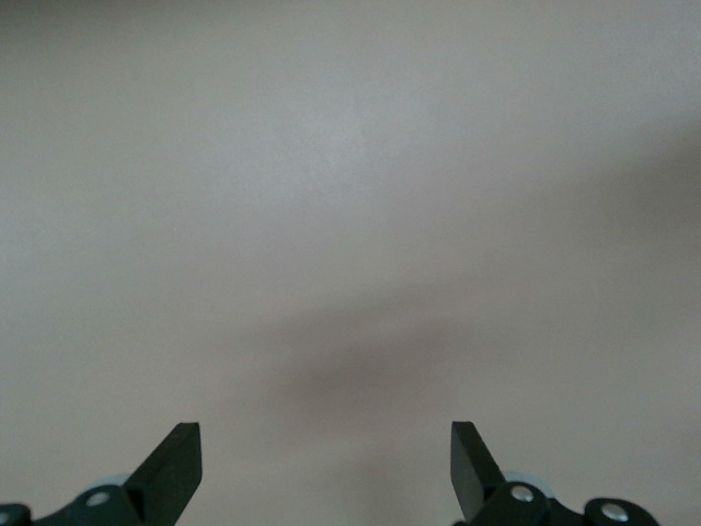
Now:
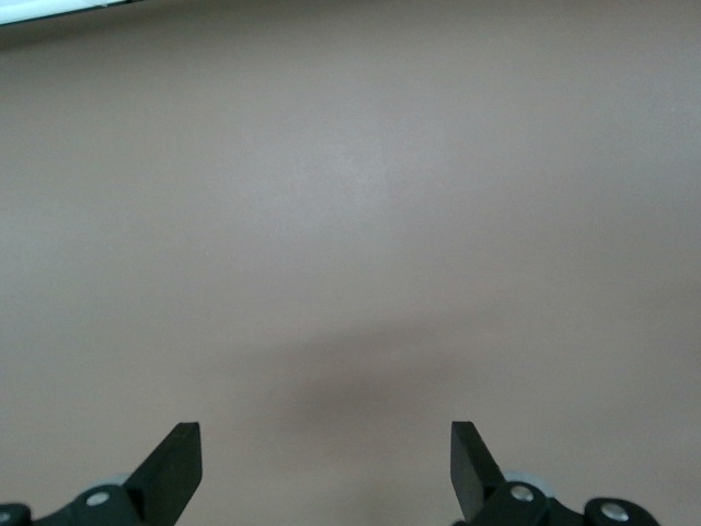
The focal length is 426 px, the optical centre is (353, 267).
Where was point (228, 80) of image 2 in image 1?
[177, 34]
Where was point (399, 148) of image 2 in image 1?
[372, 97]
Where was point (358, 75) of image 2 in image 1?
[321, 17]
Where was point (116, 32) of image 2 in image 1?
out of view
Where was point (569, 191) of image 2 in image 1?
[561, 132]
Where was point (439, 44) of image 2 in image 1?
out of view
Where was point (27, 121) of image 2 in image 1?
out of view
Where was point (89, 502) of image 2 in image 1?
on the gripper
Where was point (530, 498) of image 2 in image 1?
on the gripper
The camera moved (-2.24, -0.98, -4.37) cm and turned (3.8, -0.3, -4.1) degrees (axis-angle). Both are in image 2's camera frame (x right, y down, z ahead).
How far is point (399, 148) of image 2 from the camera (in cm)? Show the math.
Same point in image 1: (372, 97)
Lens distortion: small
Without the rotation = (372, 97) rotated by (-3.8, 0.3, 4.1) degrees = (385, 131)
Shift in y = 131 − 148 = -17 px
Pixels from centre = 131 − 267 = -136 px
Depth = (focal length × move down − pixels from centre × move ahead) / shift = (426 × (-0.98) − (-136) × (-4.37)) / (-17) = (-417.48 − 594.32) / (-17) = -1011.8 / (-17) = 59.5 cm
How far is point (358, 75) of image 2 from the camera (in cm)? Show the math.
Same point in image 1: (321, 17)
Lens distortion: small
Without the rotation = (321, 17) rotated by (-3.8, 0.3, 4.1) degrees = (341, 52)
Shift in y = 52 − 75 = -23 px
Pixels from centre = 52 − 267 = -215 px
Depth = (focal length × move down − pixels from centre × move ahead) / shift = (426 × (-0.98) − (-215) × (-4.37)) / (-23) = (-417.48 − 939.55) / (-23) = -1357.03 / (-23) = 59.0 cm
